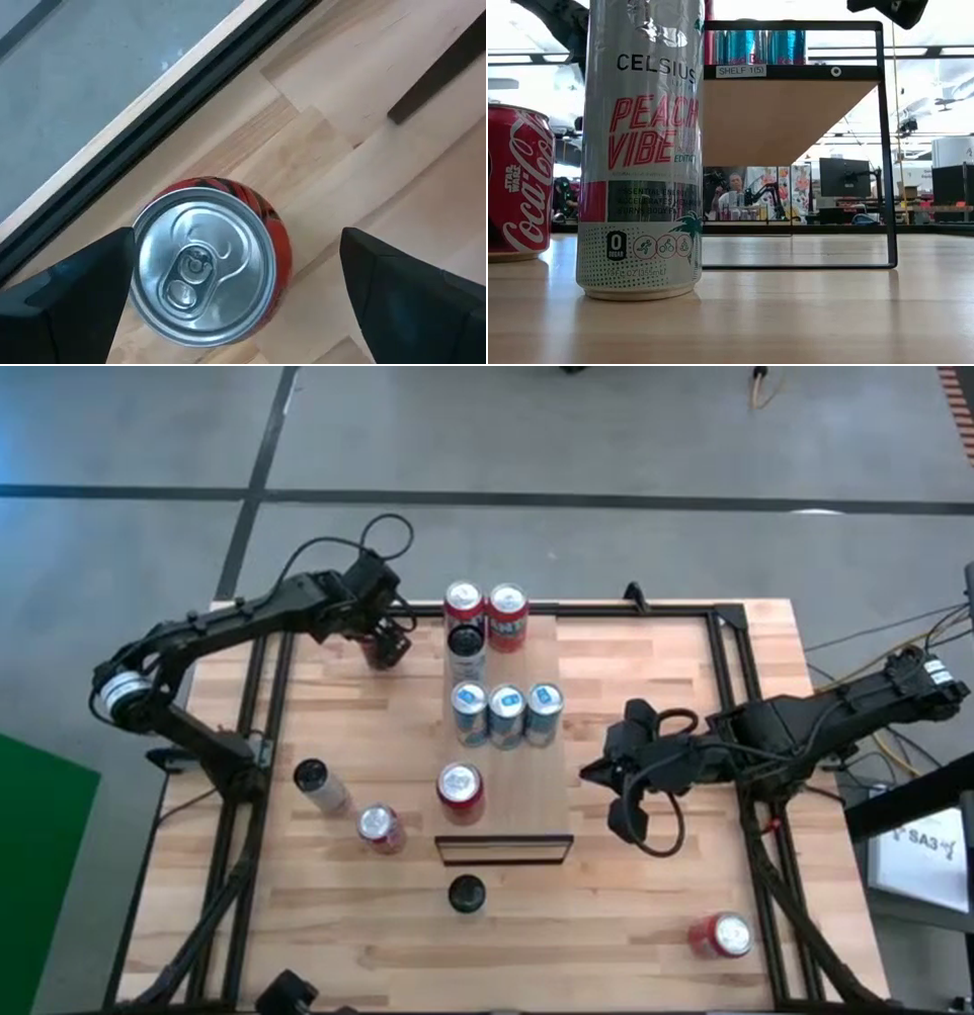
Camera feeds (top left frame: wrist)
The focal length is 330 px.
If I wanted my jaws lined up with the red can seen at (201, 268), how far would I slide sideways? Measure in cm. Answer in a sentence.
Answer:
The left-right offset of the red can seen at (201, 268) with respect to the end effector is 1 cm left.
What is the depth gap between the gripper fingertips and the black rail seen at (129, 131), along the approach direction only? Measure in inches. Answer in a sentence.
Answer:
Only counting the approach direction, the black rail seen at (129, 131) is forward of the fingertip plane by 6 in.
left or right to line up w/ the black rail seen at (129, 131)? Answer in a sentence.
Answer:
With the gripper as reference, the black rail seen at (129, 131) sits to the left.
